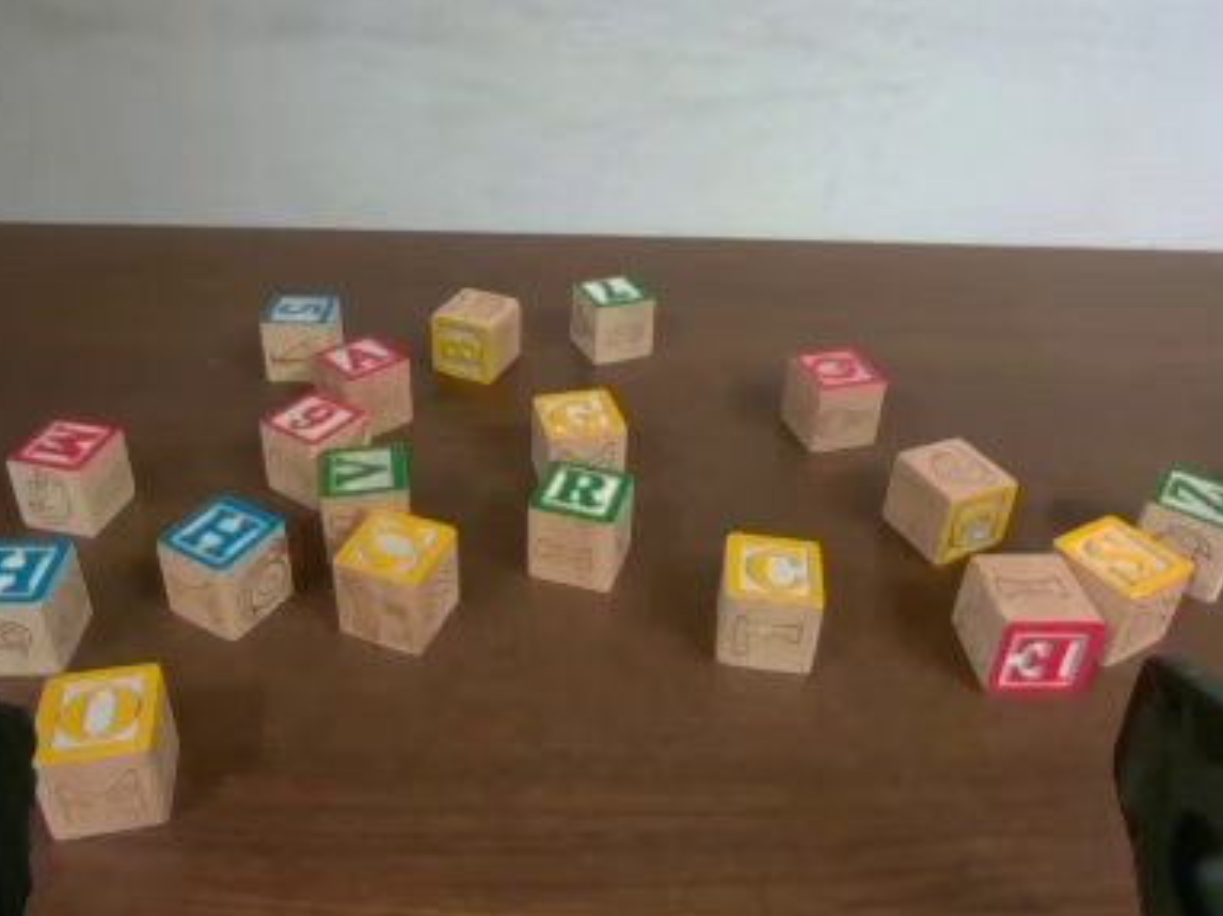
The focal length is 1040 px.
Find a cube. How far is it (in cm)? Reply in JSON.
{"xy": [17, 606], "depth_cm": 30.7}
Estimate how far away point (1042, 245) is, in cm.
61.8
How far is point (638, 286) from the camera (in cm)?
49.3
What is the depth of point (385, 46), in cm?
57.3
